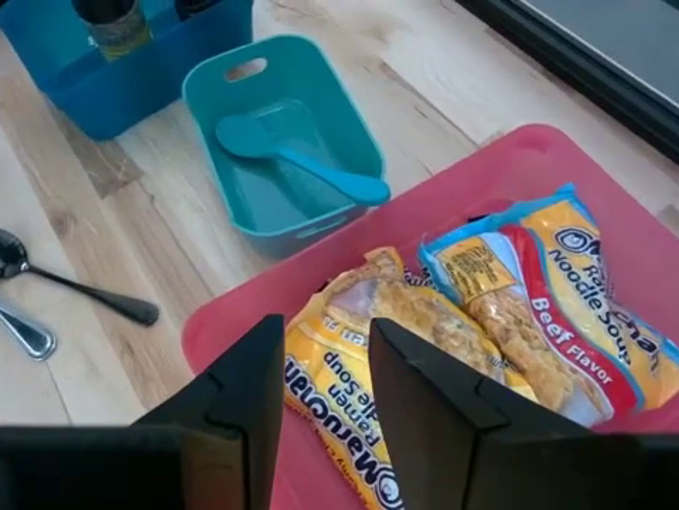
Your fingertips get to the teal spoon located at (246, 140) if you move the hand 4.2 cm left, 1.4 cm up and 27.7 cm forward.
Relative to the jaws, the side-to-side position of the red tray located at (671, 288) is 20.1 cm right.
Along the tool axis, the red tray sits beyond the tool tip by 13.3 cm.
The yellow noodle packet located at (368, 292) lies roughly 16.7 cm from the fingertips.
